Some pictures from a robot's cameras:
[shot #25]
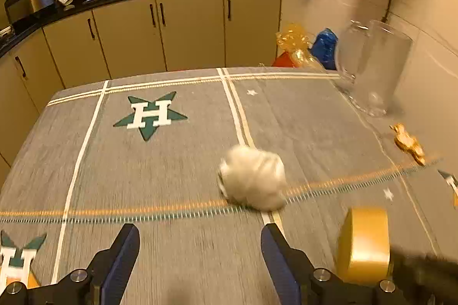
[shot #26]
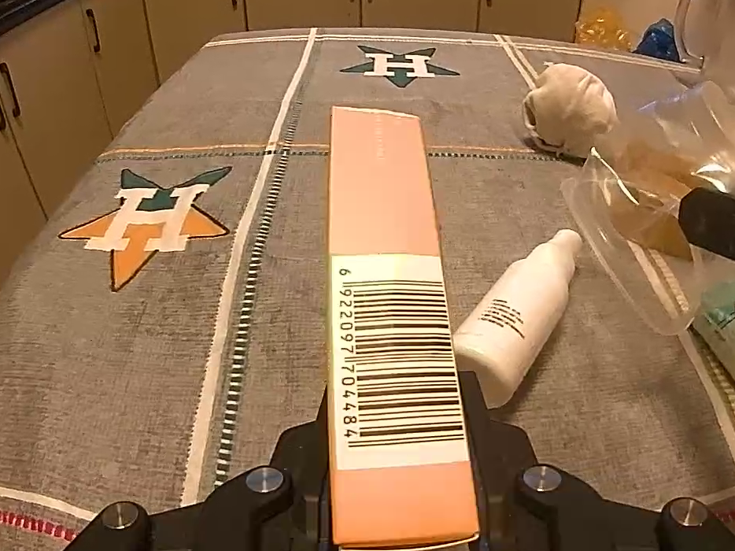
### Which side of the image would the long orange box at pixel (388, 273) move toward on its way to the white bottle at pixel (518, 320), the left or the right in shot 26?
right

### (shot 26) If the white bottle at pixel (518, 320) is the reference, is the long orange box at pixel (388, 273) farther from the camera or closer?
closer

